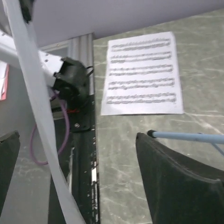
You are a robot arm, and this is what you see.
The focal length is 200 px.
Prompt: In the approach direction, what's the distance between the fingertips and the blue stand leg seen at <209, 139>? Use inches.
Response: 3.4

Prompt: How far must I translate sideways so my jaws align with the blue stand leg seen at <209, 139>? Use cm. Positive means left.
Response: -20.1

